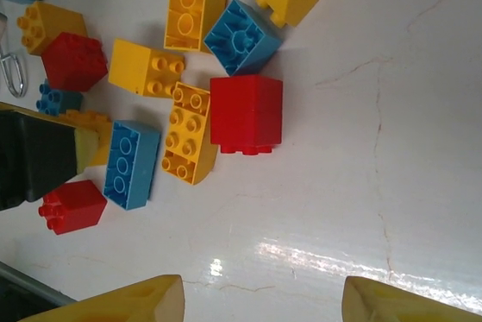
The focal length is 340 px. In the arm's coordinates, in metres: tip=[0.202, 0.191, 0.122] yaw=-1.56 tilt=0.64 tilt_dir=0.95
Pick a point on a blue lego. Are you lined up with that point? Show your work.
Blue lego: at (244, 41)
Where the gripper would land if it went straight down: (365, 213)
Error right in the image ≈ -0.074 m
Error up in the image ≈ 0.100 m
Image right, in the arm's axes = (cos(yaw), sin(yaw)) = (cos(-1.56), sin(-1.56)) = (0.011, -1.000)
Image up, in the arm's axes = (-sin(yaw), cos(yaw)) = (1.000, 0.011)
Move = error right × image right + error up × image up = -0.074 × (0.011, -1.000) + 0.100 × (1.000, 0.011) = (0.099, 0.075) m
Goal = tip + move = (0.202, 0.191) + (0.099, 0.075) = (0.301, 0.266) m
Length of the move = √(0.099² + 0.075²) = 0.124 m
Lined up (within 0.02 m)? 0.124 ≥ 0.02, so no
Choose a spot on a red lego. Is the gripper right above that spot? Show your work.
Red lego: at (246, 102)
Where the gripper would land if it went straight down: (365, 213)
Error right in the image ≈ -0.057 m
Error up in the image ≈ 0.061 m
Image right, in the arm's axes = (cos(yaw), sin(yaw)) = (cos(-1.56), sin(-1.56)) = (0.011, -1.000)
Image up, in the arm's axes = (-sin(yaw), cos(yaw)) = (1.000, 0.011)
Move = error right × image right + error up × image up = -0.057 × (0.011, -1.000) + 0.061 × (1.000, 0.011) = (0.060, 0.058) m
Goal = tip + move = (0.202, 0.191) + (0.060, 0.058) = (0.262, 0.249) m
Length of the move = √(0.060² + 0.058²) = 0.083 m
Lined up (within 0.02 m)? 0.083 ≥ 0.02, so no
